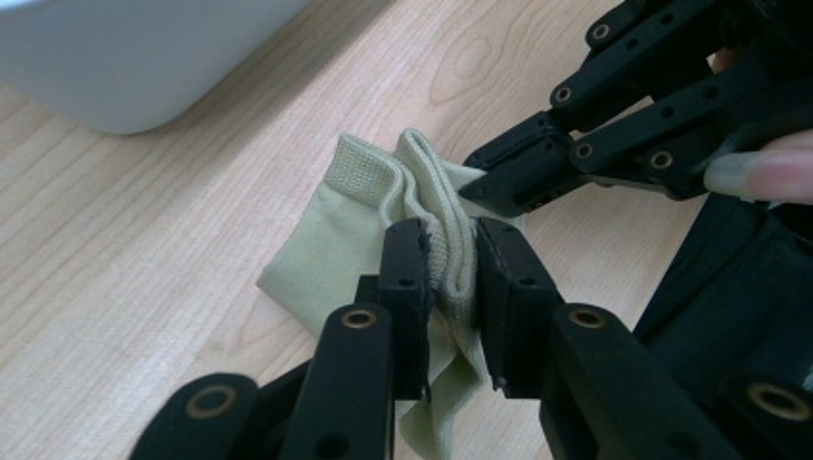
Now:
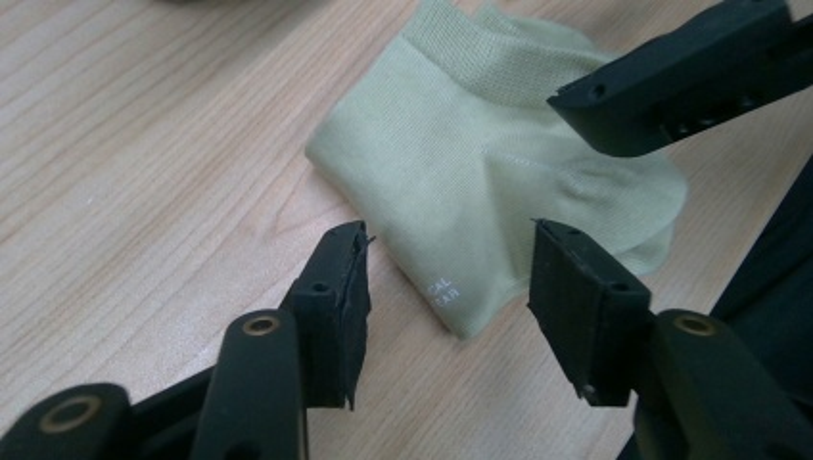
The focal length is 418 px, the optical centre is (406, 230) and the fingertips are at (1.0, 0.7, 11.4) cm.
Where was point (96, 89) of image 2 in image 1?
[61, 224]
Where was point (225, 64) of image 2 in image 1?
[181, 189]
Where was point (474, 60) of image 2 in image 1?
[390, 192]
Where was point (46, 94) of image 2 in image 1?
[13, 234]
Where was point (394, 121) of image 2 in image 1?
[327, 262]
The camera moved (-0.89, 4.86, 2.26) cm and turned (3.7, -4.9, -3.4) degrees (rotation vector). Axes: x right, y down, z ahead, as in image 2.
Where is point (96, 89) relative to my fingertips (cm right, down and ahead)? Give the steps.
Same point in image 1: (61, 224)
Lens distortion: small
With the camera's turn undone = (61, 224) rotated by (-3.7, 4.9, 3.4) degrees = (117, 232)
Parallax in y = 232 - 89 = 143 px
Pixels from centre = 232 - 230 = 2 px
Depth = (focal length * move down - pixels from centre * move ahead) / parallax = (418 * 4.86 - 2 * 2.26) / 143 = (2031.48 - 4.52) / 143 = 2026.96 / 143 = 14.2 cm
Right of the camera ≈ -10.7 cm
Down from the camera ≈ -4.9 cm
Offset = (right, down, depth) - fingertips = (-10.7, -4.9, 14.2) - (1.0, 0.7, 11.4) = (-11.7, -5.6, 2.8) cm
Is that point where the fingertips would close? no
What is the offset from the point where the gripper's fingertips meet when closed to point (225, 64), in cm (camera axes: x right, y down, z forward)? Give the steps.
Same point in image 1: (181, 189)
Lens distortion: small
With the camera's turn undone = (181, 189) rotated by (-3.7, 4.9, 3.4) degrees = (228, 206)
Parallax in y = 206 - 64 = 142 px
Pixels from centre = 206 - 230 = -24 px
Depth = (focal length * move down - pixels from centre * move ahead) / parallax = (418 * 4.86 - (-24) * 2.26) / 142 = (2031.48 - (-54.24)) / 142 = 2085.72 / 142 = 14.7 cm
Right of the camera = (x - centre x) * depth / focal length = (225 - 406) * 14.7 / 418 = -6.4 cm
Down from the camera = (y - centre y) * depth / focal length = (64 - 230) * 14.7 / 418 = -5.8 cm
Offset = (right, down, depth) - fingertips = (-6.4, -5.8, 14.7) - (1.0, 0.7, 11.4) = (-7.4, -6.5, 3.3) cm
Is that point where the fingertips would close? no
